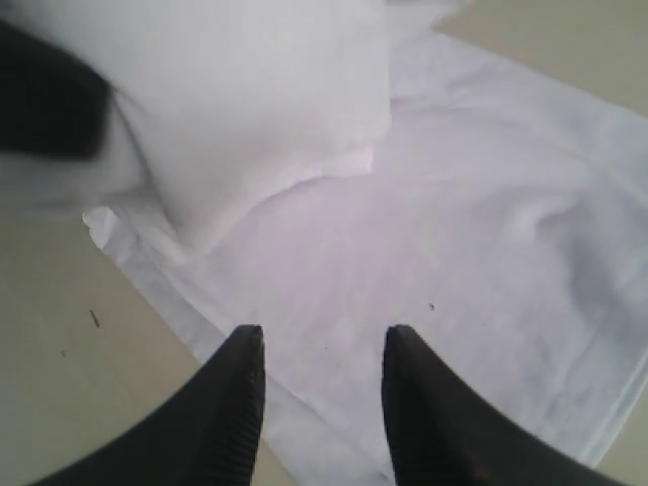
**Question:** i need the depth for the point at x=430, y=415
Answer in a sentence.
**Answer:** The photo places the point at x=430, y=415 at a depth of 8.0 cm.

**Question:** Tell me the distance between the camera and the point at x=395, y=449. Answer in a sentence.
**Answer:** In this image, the depth of the point at x=395, y=449 is roughly 10.6 cm.

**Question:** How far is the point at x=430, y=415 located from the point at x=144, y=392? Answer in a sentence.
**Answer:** The 3D distance between the point at x=430, y=415 and the point at x=144, y=392 comes to 27.3 cm.

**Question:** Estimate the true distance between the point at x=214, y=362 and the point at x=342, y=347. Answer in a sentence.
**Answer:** The segment joining the point at x=214, y=362 and the point at x=342, y=347 has a length of 17.7 cm.

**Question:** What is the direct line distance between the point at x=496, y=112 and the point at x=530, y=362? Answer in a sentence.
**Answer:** A straight line from the point at x=496, y=112 to the point at x=530, y=362 would be 12.8 cm long.

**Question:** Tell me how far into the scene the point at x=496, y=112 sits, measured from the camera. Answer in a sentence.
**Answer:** Looking through the camera, the point at x=496, y=112 is about 26.6 cm away.

